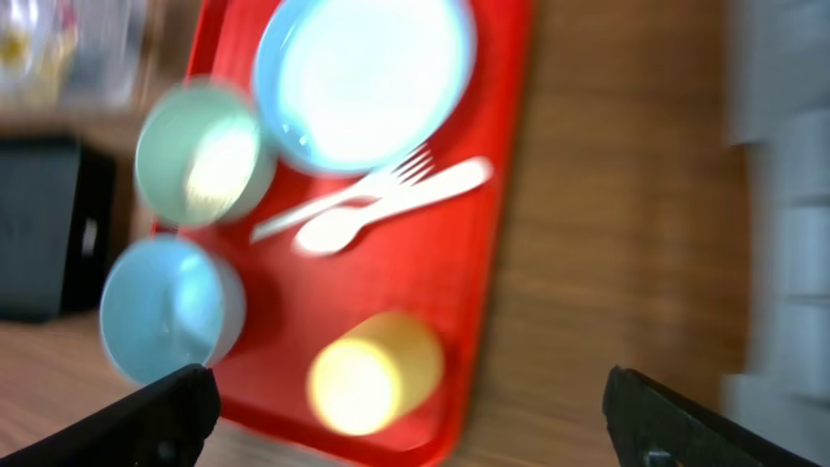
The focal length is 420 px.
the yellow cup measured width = 5.7 cm
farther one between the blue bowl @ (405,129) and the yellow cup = The blue bowl
